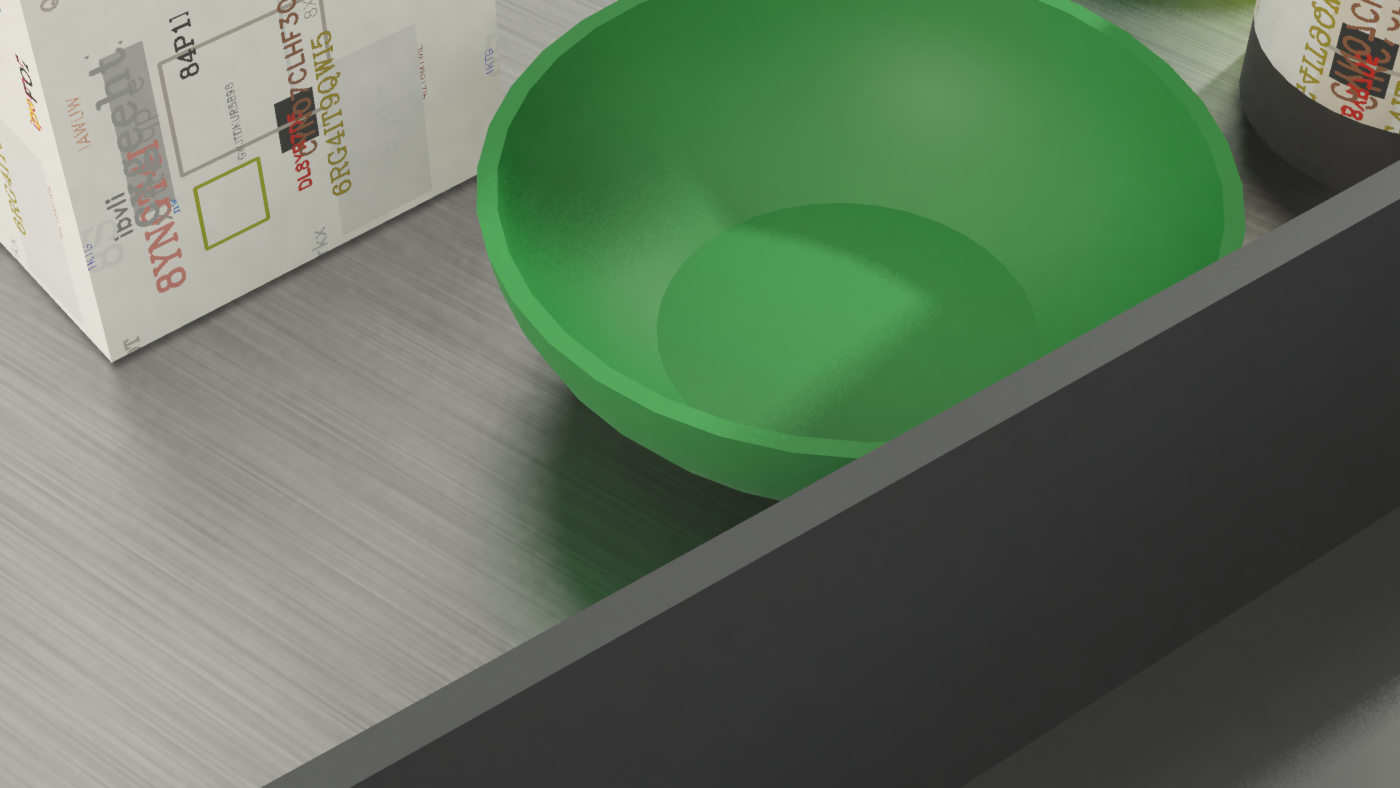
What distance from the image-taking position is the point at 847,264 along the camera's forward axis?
1.215ft

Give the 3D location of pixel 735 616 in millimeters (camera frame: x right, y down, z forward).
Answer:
(4, 23, 240)

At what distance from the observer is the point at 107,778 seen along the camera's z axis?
1.003 ft

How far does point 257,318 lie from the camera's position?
0.367 meters

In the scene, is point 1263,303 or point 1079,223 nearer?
point 1263,303

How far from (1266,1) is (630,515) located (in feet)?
0.475

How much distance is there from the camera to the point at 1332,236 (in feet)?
0.887

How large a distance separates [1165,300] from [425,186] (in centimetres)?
15.8

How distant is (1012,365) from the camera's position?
355 millimetres

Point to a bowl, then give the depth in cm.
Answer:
[836,213], 37.9 cm

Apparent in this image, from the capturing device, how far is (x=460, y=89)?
0.375 meters

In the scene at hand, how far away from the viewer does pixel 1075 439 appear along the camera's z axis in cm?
26.2

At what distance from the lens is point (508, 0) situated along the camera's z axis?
0.426 meters

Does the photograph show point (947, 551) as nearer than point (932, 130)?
Yes

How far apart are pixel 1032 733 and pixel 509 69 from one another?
0.168 meters

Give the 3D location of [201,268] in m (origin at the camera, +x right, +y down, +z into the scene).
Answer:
(-0.078, -0.020, 0.360)

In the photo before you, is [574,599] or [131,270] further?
[131,270]

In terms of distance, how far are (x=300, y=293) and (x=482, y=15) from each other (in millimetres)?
54
